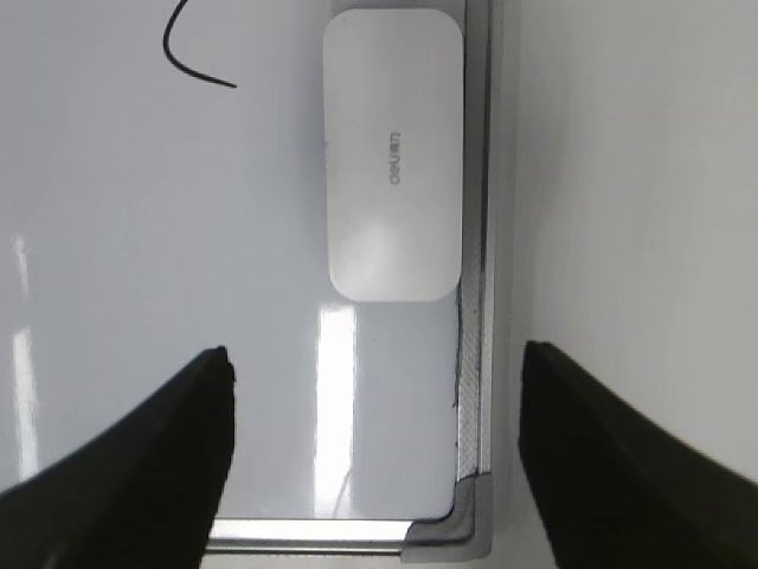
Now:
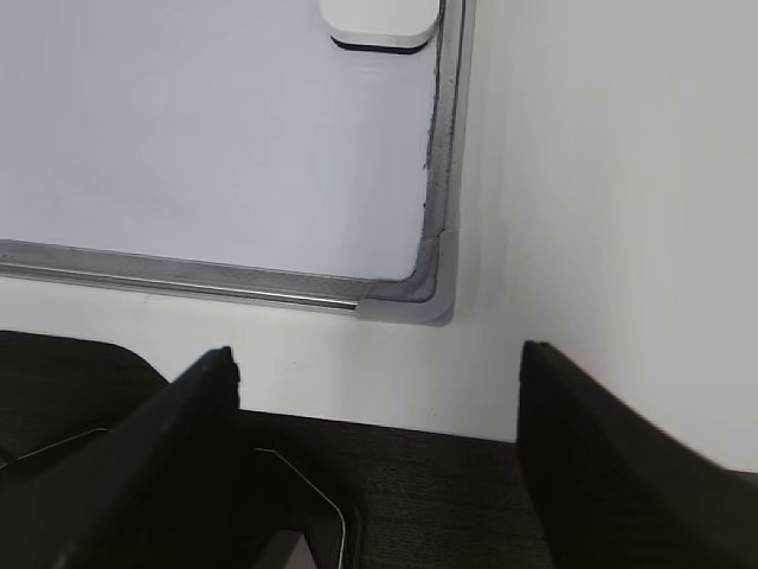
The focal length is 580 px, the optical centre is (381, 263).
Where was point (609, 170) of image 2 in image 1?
[636, 374]
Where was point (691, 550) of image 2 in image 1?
on the gripper
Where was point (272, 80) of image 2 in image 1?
[284, 315]
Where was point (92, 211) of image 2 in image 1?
hidden
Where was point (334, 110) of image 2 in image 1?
[355, 349]
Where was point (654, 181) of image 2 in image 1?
[680, 383]
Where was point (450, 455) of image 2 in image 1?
out of view
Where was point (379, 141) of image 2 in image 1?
[405, 383]
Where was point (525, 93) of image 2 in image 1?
[550, 297]
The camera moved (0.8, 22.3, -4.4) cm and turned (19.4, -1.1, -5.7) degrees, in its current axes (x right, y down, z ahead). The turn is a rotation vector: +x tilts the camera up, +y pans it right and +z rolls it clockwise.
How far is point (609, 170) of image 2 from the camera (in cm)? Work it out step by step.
Match in image 1: (636, 374)
Lens distortion: small
With the camera's turn undone = (636, 374) rotated by (-19.4, 1.1, 5.7) degrees = (663, 634)
Disparity in y = 634 - 170 = 464 px
Pixels from centre = 634 - 263 = 371 px
Depth = (focal length * move down - pixels from centre * move ahead) / disparity = (580 * 22.3 - 371 * (-4.4)) / 464 = (12934 - (-1632.4)) / 464 = 14566.4 / 464 = 31.4 cm
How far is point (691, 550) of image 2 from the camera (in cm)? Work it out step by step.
Match in image 1: it moves with the camera, so can't triangulate
Depth by eye ~ 5.8 cm
